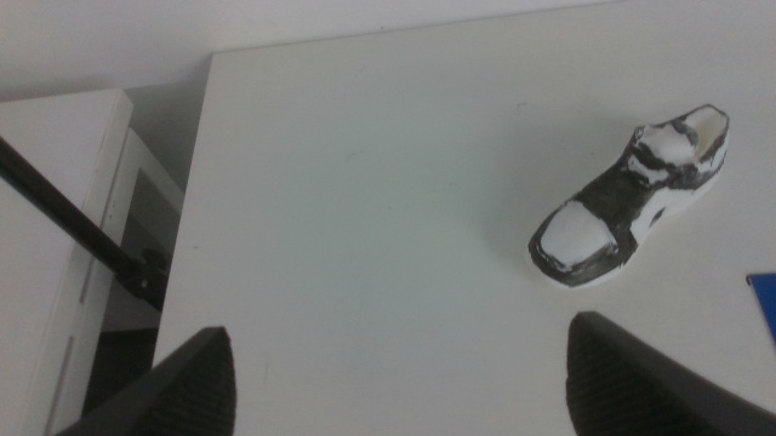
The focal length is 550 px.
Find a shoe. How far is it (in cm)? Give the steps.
Location: (631, 193)
Endpoints: (552, 278), (720, 110)
Apparent span = sqrt((720 - 552)^2 + (278 - 110)^2) = 238 px
Real span ≈ 15.9 cm
Depth = focal length * real span / apparent span = 550 * 15.9 / 238 = 36.7 cm
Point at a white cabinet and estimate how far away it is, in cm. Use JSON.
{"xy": [34, 267], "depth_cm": 44.0}
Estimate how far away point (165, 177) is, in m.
0.630
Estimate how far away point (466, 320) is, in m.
0.374
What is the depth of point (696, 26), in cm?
50.2
